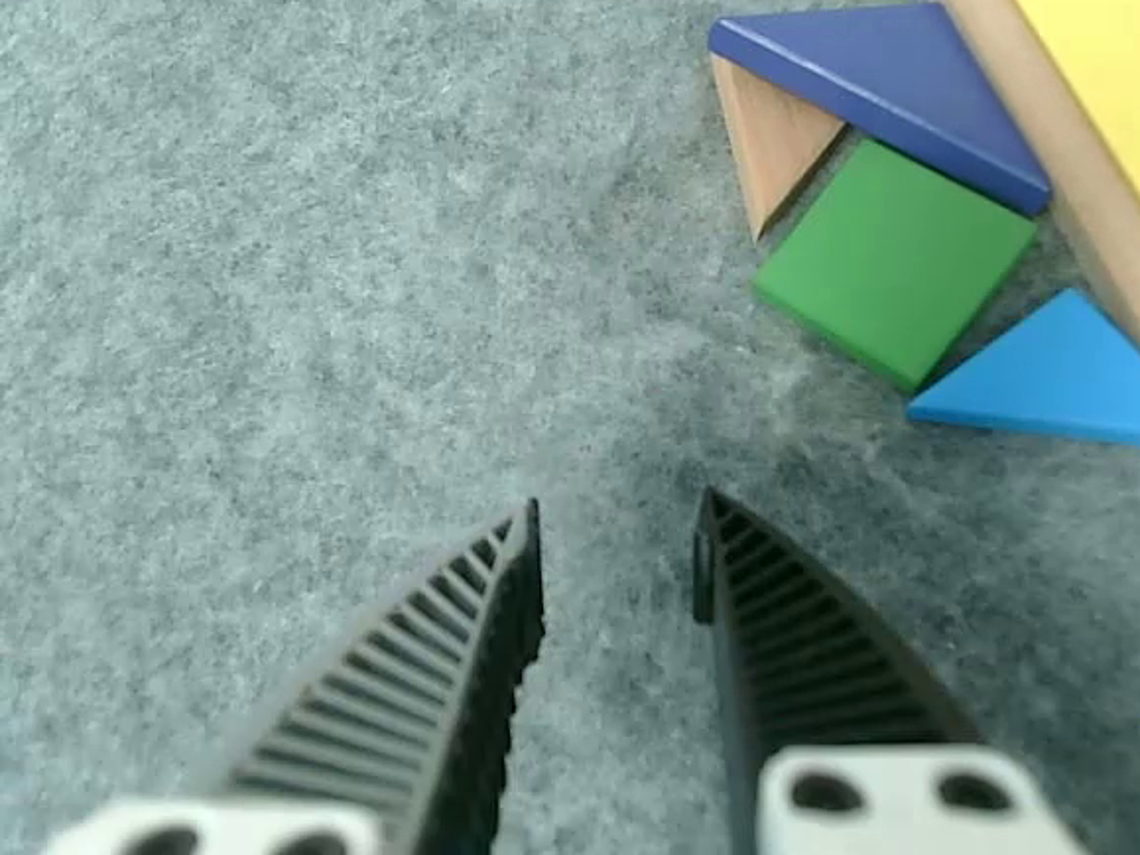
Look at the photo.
If this photo were flipped upside down, would the dark blue triangle at (894, 71) appear above the green square? No.
Which way should the dark blue triangle at (894, 71) slide to get closer to the centre of the photo, left or right? Left.
